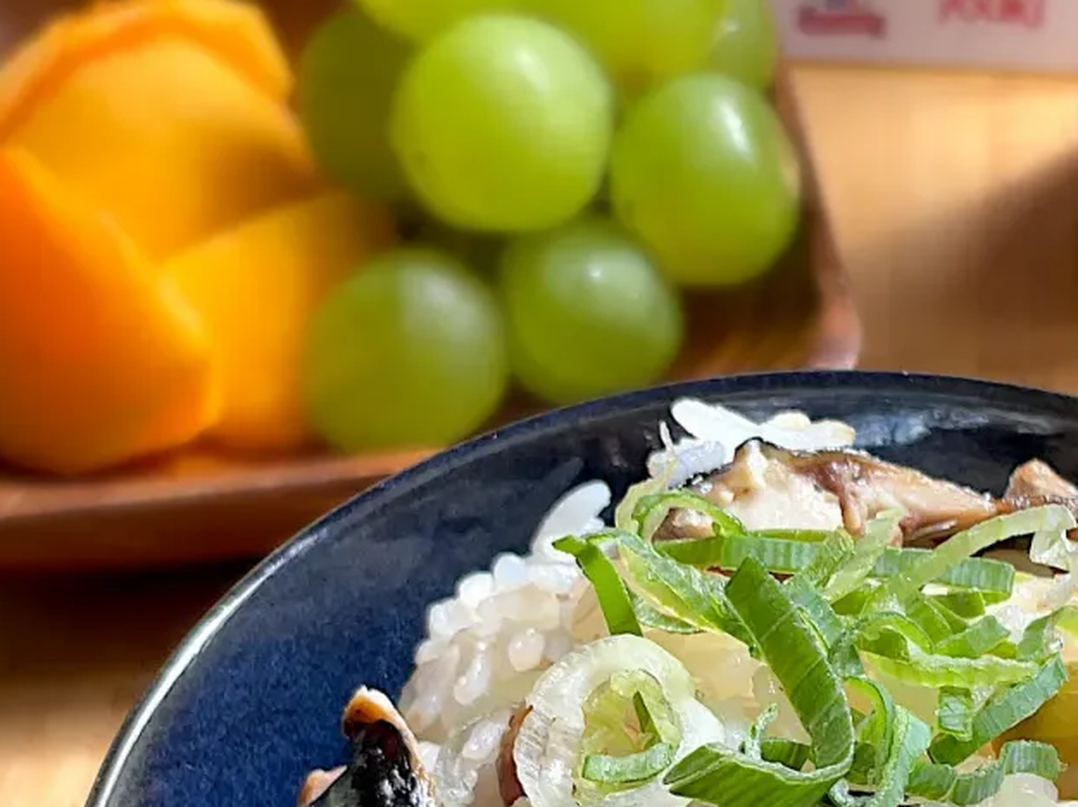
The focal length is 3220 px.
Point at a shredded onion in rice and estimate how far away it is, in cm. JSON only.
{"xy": [566, 742], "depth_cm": 27.5}
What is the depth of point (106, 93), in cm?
41.0
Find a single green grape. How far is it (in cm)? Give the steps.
Position in the image: (504, 125)
Edge pixels: (411, 64), (599, 187)
Size in the image = sqrt((599 - 411)^2 + (187 - 64)^2) = 225 px
Actual size: about 2.7 cm
Distance = focal length * actual size / size in the image = 3220 * 2.7 / 225 = 38.6 cm
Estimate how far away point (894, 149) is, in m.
0.453
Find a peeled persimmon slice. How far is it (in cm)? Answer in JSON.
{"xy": [97, 40], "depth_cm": 41.4}
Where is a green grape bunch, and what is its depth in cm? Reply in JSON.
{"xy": [532, 135], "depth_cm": 38.7}
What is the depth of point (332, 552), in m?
0.307
